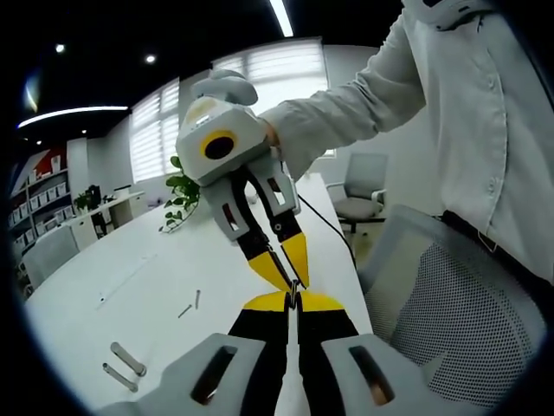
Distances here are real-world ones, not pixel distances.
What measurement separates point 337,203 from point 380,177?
0.504 meters

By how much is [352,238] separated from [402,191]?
1.051 m

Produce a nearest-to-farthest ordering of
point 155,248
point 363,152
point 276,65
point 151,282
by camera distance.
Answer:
point 151,282 → point 155,248 → point 363,152 → point 276,65

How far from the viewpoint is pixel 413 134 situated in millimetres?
1832

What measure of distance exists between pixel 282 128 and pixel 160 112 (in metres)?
3.647

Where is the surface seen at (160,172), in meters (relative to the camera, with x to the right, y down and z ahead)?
(-2.388, -0.731, 2.723)

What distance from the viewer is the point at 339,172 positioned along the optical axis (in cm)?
220.6

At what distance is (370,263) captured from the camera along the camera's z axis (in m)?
0.321

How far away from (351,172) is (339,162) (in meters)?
0.437

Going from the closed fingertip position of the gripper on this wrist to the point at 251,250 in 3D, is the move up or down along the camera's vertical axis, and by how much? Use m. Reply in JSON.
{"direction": "up", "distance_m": 0.025}

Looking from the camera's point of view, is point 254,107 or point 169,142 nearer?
point 254,107

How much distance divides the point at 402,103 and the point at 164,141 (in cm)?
353.3

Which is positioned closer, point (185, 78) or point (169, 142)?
point (185, 78)

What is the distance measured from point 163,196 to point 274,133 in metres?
3.514

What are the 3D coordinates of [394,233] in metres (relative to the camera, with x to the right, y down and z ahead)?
(0.187, 0.039, 0.285)

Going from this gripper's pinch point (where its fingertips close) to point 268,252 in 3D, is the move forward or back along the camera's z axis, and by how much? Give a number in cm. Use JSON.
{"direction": "forward", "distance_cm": 3.5}

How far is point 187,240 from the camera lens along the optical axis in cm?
54.8

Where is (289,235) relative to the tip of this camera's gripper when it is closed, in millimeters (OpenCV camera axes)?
(-3, -39, 36)

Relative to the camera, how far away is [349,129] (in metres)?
0.246

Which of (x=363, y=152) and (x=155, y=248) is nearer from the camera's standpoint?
(x=155, y=248)

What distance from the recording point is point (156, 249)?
1.603 ft

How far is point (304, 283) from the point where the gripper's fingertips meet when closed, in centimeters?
3.4

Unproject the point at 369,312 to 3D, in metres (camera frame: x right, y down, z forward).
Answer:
(0.141, 0.178, 0.264)

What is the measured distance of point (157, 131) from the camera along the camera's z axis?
249.6cm

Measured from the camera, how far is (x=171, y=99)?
2285mm

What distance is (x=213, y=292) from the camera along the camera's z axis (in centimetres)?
31.6

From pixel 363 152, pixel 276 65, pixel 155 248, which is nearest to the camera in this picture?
pixel 155 248
